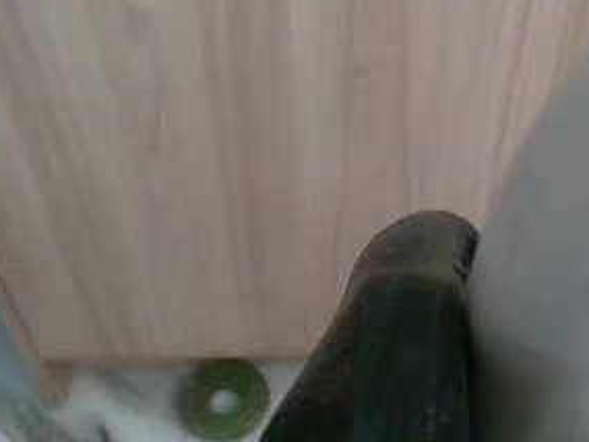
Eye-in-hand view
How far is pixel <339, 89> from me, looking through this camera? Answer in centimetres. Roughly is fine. 58 cm
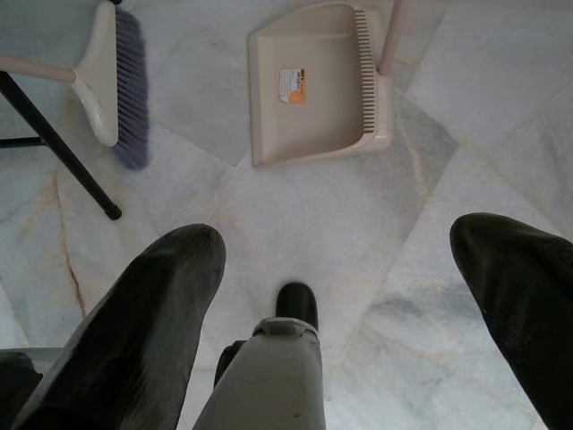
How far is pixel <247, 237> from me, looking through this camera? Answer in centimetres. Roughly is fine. 65 cm
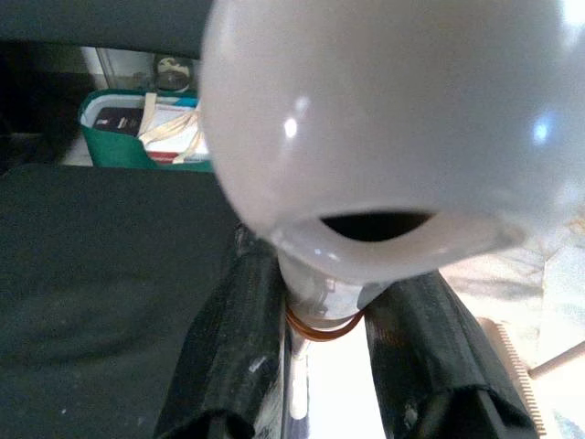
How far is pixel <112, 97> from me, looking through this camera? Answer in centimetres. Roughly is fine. 87 cm
